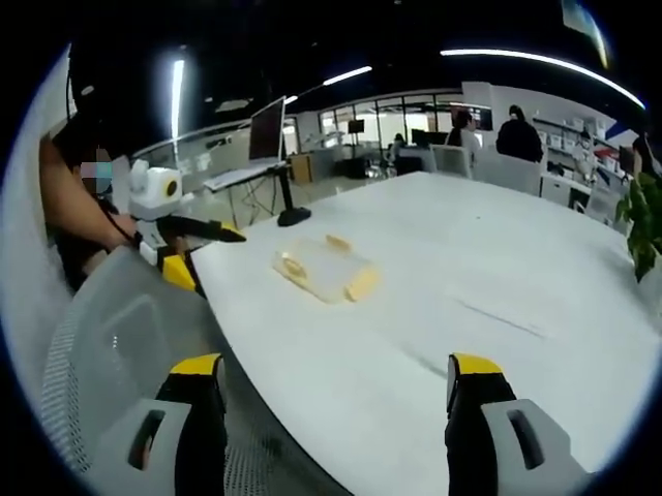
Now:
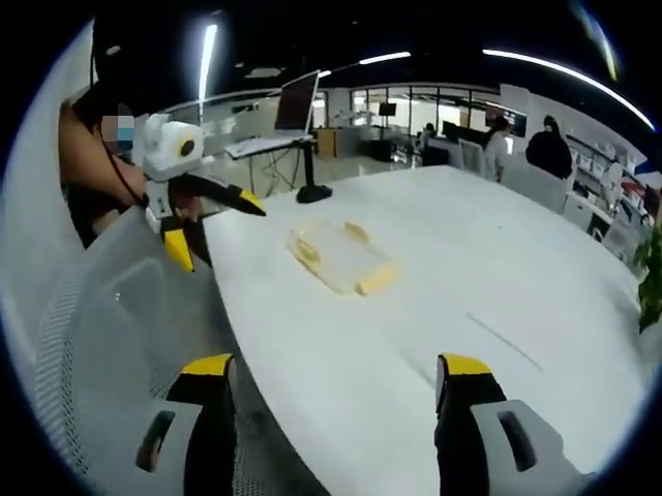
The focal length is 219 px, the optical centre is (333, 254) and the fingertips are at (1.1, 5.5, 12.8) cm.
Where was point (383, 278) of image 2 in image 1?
[365, 281]
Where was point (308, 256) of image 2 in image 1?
[295, 273]
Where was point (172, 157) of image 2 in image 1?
[159, 198]
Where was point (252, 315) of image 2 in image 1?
[249, 334]
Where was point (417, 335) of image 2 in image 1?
[410, 328]
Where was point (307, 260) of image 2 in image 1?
[295, 277]
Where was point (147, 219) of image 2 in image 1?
[141, 253]
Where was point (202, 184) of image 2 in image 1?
[185, 223]
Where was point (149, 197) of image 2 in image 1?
[142, 234]
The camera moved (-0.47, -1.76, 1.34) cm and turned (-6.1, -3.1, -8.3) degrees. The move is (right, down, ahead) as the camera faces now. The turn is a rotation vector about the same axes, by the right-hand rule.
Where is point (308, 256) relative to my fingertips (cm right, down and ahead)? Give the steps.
Match in image 1: (295, 273)
Lens distortion: small
Without the rotation = (295, 273) rotated by (6.1, 3.1, 8.3) degrees = (307, 245)
Shift in y = 245 − 256 = -11 px
Pixels from centre = 245 − 254 = -9 px
Depth = (focal length × move down − pixels from centre × move ahead) ÷ shift = (219 × (-1.76) − (-9) × 1.34) ÷ (-11) = (-385.44 − (-12.06)) ÷ (-11) = -373.38 ÷ (-11) = 33.9 cm
Right of the camera = (x − centre x) × depth ÷ focal length = (308 − 333) × 33.9 ÷ 219 = -3.9 cm
Down from the camera = (y − centre y) × depth ÷ focal length = (256 − 254) × 33.9 ÷ 219 = 0.3 cm
From the fingertips = (right, down, depth) − fingertips = (-3.9, 0.3, 33.9) − (1.1, 5.5, 12.8) = (-5.0, -5.2, 21.1) cm
Between the fingers? no
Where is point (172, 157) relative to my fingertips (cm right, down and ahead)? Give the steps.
Match in image 1: (159, 198)
Lens distortion: too large to triangulate
Depth by eye ≈ 18.6 cm
Right of the camera ≈ -19.0 cm
Down from the camera ≈ -11.4 cm
From the fingertips = (right, down, depth) − fingertips = (-19.0, -11.4, 18.6) − (1.1, 5.5, 12.8) = (-20.1, -16.9, 5.8) cm
Between the fingers? no
